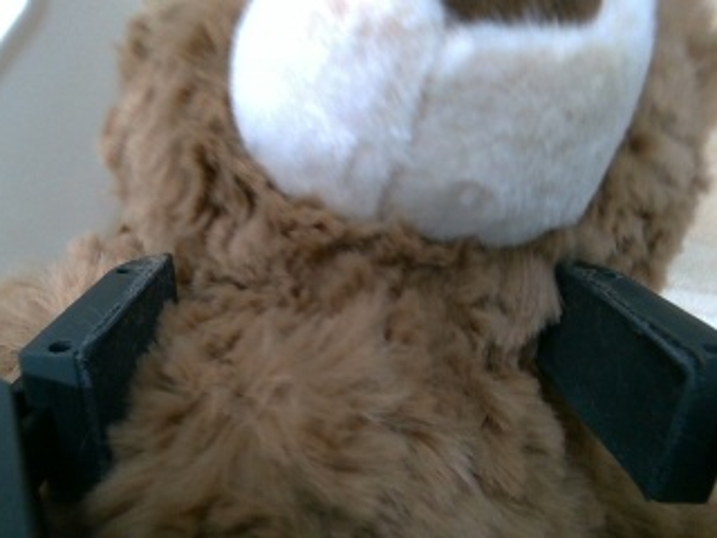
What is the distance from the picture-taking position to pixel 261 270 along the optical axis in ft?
0.28

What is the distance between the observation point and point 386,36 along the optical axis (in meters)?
0.07

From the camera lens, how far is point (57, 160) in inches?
4.91

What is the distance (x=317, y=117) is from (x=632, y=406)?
0.06m

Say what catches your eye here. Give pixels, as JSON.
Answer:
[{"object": "white muzzle", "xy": [440, 113]}]

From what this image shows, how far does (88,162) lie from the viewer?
13.2 centimetres

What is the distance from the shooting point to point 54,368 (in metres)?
0.06

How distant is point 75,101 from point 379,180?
98 millimetres

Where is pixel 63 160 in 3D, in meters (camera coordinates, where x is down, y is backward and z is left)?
(-0.030, -0.126, 0.080)

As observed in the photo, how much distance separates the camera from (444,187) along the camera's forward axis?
7.9 cm

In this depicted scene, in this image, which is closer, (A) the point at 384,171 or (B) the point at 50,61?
(A) the point at 384,171

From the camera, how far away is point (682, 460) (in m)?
0.07

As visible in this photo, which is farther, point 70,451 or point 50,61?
point 50,61

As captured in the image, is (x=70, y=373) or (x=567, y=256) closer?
(x=70, y=373)

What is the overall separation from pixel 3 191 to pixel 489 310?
120mm

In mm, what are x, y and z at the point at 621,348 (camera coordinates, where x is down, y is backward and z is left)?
(12, -77, -40)

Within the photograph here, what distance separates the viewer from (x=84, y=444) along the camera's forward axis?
0.07 metres
